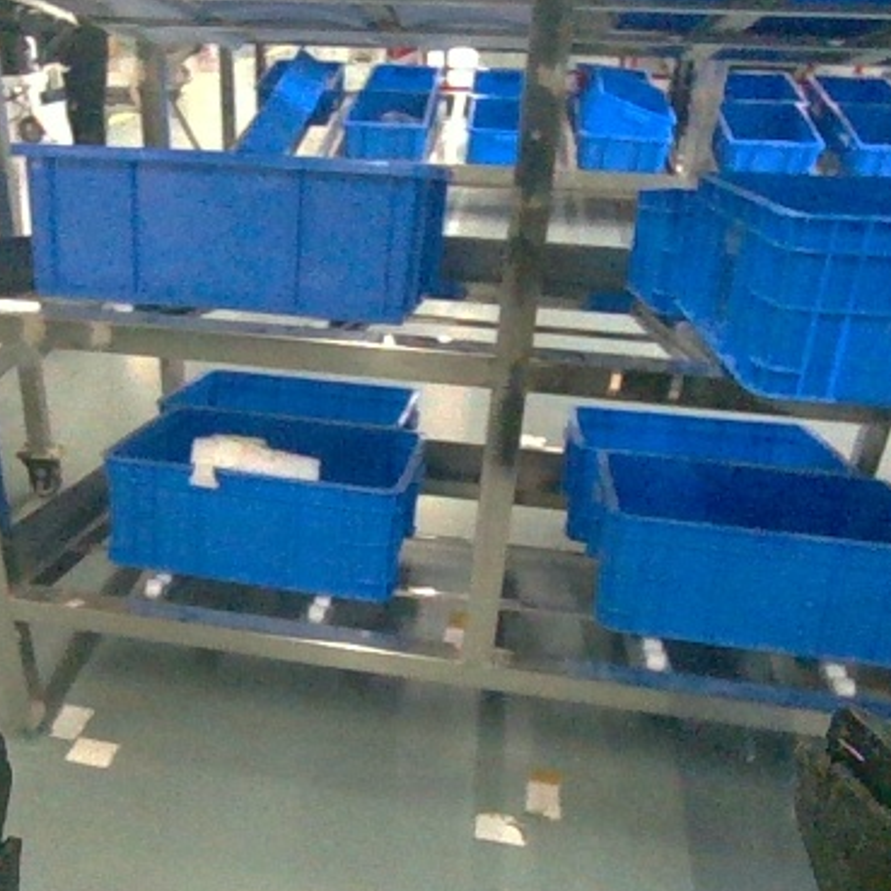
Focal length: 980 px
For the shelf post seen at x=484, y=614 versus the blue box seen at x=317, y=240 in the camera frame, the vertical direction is down.
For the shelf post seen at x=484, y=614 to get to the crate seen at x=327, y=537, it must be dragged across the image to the left.
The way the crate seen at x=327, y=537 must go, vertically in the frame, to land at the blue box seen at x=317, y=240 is up.
